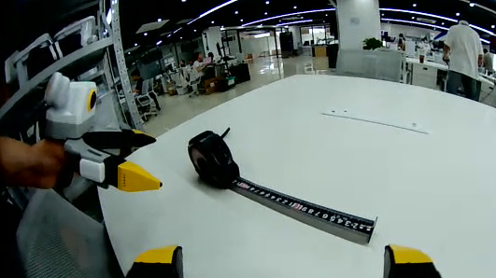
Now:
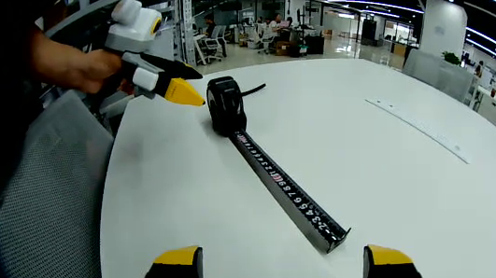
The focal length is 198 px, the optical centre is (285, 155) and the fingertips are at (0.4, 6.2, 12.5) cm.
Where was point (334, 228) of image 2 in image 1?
[364, 222]
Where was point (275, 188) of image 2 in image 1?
[302, 216]
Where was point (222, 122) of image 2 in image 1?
[218, 176]
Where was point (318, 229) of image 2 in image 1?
[354, 229]
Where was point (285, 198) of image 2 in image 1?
[315, 219]
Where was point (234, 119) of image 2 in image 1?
[228, 170]
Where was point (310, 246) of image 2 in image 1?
[354, 245]
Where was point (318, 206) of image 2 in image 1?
[343, 213]
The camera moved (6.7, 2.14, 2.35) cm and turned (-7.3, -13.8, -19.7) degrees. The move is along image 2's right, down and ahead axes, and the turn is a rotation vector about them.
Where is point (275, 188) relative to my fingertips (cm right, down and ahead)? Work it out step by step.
In image 1: (302, 216)
Lens distortion: small
Without the rotation = (302, 216) rotated by (7.3, 13.8, 19.7) degrees = (332, 202)
Disparity in x = 332 − 275 = 57 px
Pixels from centre = 332 − 285 = 47 px
Depth = (focal length × move right − pixels from centre × move ahead) ÷ disparity = (198 × 6.7 − 47 × 2.35) ÷ 57 = (1326.6 − 110.45) ÷ 57 = 1216.15 ÷ 57 = 21.3 cm
Right of the camera ≈ -1.2 cm
Down from the camera ≈ 3.7 cm
Offset = (right, down, depth) − fingertips = (-1.2, 3.7, 21.3) − (0.4, 6.2, 12.5) = (-1.6, -2.5, 8.8) cm
Between the fingers? no
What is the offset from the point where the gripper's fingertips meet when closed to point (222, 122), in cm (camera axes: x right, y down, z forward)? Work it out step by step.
In image 1: (218, 176)
Lens distortion: small
Without the rotation = (218, 176) rotated by (7.3, 13.8, 19.7) degrees = (268, 136)
Disparity in x = 268 − 222 = 46 px
Pixels from centre = 268 − 285 = -17 px
Depth = (focal length × move right − pixels from centre × move ahead) ÷ disparity = (198 × 6.7 − (-17) × 2.35) ÷ 46 = (1326.6 − (-39.95)) ÷ 46 = 1366.55 ÷ 46 = 29.7 cm
Right of the camera ≈ -10.0 cm
Down from the camera ≈ -5.2 cm
Offset = (right, down, depth) − fingertips = (-10.0, -5.2, 29.7) − (0.4, 6.2, 12.5) = (-10.4, -11.4, 17.2) cm
Between the fingers? no
